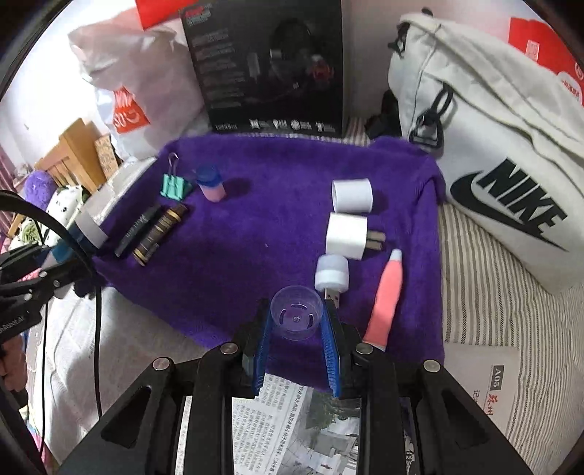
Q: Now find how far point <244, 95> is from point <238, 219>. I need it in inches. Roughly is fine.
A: 8 inches
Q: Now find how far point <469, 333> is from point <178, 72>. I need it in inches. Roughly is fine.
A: 18 inches
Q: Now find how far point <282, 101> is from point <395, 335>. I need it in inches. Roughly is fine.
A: 12 inches
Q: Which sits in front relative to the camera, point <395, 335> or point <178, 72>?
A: Point <395, 335>
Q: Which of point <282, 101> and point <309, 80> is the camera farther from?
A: Point <282, 101>
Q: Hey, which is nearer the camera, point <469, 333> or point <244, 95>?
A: Point <469, 333>
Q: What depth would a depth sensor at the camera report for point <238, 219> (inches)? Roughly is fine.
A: 8 inches
